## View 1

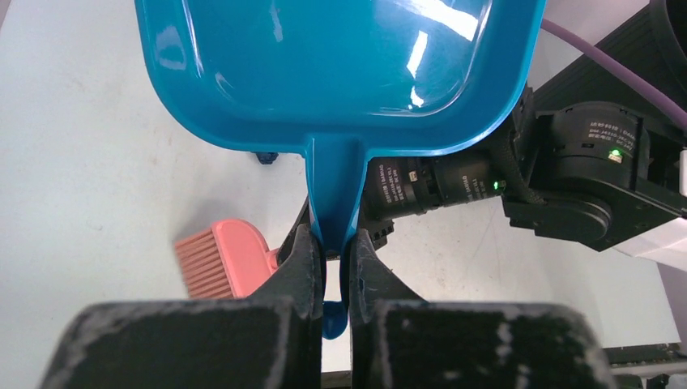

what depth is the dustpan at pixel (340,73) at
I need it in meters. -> Estimated at 0.127 m.
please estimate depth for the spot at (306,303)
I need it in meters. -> About 0.075 m from the camera.
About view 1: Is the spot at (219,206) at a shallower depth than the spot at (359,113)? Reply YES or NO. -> NO
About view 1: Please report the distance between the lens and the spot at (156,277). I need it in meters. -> It's roughly 0.369 m from the lens.
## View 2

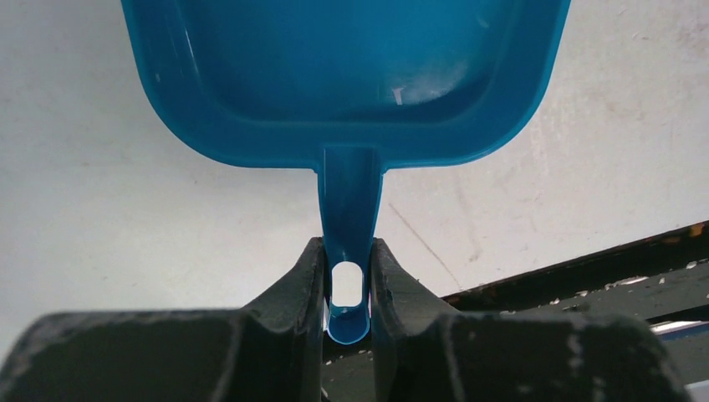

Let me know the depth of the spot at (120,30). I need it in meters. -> Somewhere near 0.140 m.
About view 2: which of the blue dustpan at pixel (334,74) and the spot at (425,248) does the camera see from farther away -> The farther one is the spot at (425,248).
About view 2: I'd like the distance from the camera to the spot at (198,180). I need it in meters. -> I'd say 0.173 m.
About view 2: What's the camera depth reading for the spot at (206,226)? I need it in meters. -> Close to 0.186 m.
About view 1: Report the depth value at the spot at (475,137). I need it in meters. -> 0.115 m, roughly.
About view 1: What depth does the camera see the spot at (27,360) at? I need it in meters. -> Estimated at 0.313 m.
